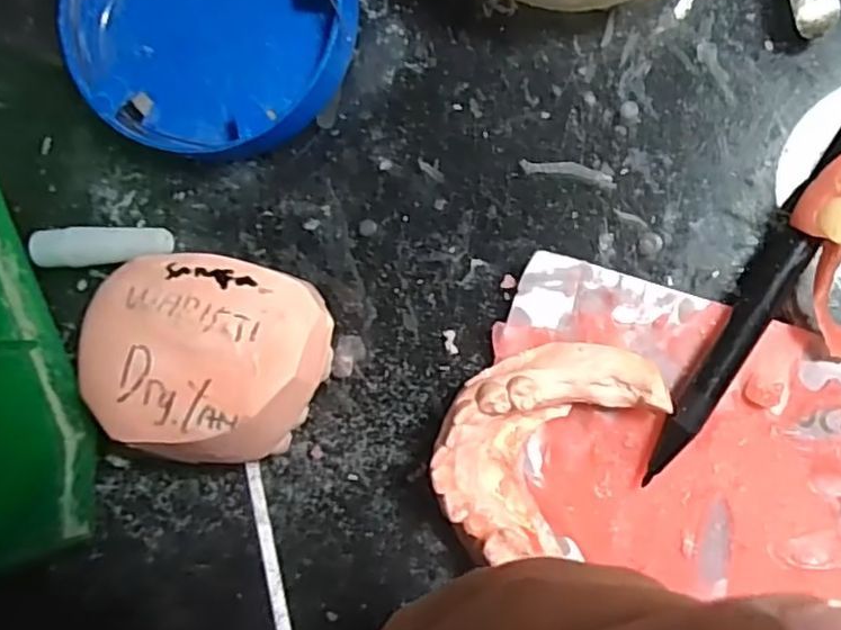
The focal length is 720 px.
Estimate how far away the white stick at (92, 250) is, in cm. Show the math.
Edge pixels: (27, 247), (174, 247)
Physical size ≈ 4.1 cm
Apparent size = 174 − 27 = 147 px
Depth = focal length × physical size ÷ apparent size = 720 × 4.1 ÷ 147 = 20.1 cm
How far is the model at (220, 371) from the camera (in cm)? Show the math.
Edge pixels: (76, 358), (332, 358)
Physical size ≈ 6.6 cm
Apparent size = 332 − 76 = 256 px
Depth = focal length × physical size ÷ apparent size = 720 × 6.6 ÷ 256 = 18.6 cm
